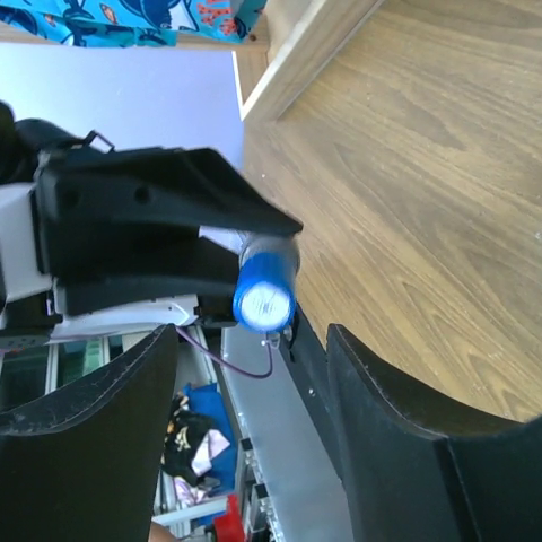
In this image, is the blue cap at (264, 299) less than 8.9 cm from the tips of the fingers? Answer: yes
